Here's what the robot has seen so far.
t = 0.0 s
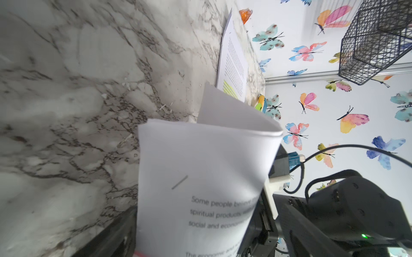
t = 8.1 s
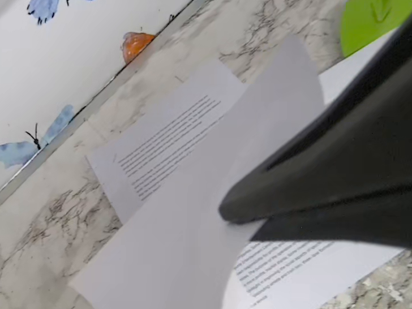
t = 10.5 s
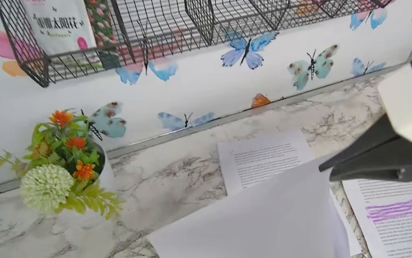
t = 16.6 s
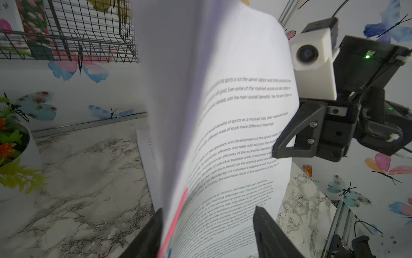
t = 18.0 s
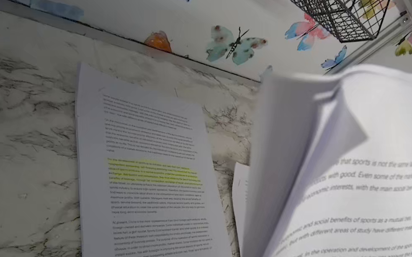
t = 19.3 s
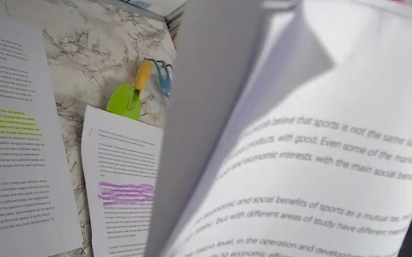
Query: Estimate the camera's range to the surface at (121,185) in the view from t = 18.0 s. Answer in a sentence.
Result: Measured from the camera, the surface at (121,185) in the view from t = 18.0 s is 41.5 cm away.
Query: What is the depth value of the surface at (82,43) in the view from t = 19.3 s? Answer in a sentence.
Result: The distance from the camera to the surface at (82,43) in the view from t = 19.3 s is 57.4 cm.
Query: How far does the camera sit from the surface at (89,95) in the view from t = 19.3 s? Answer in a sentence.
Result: The surface at (89,95) in the view from t = 19.3 s sits 54.6 cm from the camera.
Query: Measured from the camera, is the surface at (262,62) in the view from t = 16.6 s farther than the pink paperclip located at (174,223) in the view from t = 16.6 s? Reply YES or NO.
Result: YES
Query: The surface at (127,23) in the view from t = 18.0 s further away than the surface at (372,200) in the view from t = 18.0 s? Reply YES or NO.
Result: YES
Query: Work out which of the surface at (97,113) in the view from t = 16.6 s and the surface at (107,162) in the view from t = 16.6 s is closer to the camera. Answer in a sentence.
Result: Comparing how far the surface at (97,113) in the view from t = 16.6 s and the surface at (107,162) in the view from t = 16.6 s are from the camera, the nearer is the surface at (107,162) in the view from t = 16.6 s.
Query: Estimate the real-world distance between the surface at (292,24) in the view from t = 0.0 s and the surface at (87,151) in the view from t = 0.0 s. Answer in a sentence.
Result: The segment joining the surface at (292,24) in the view from t = 0.0 s and the surface at (87,151) in the view from t = 0.0 s has a length of 61.8 cm.
